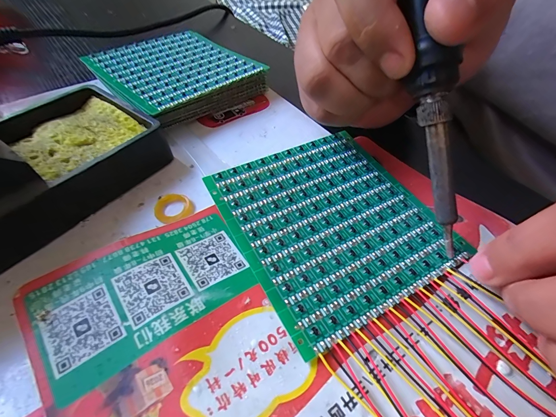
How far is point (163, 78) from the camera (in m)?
0.212
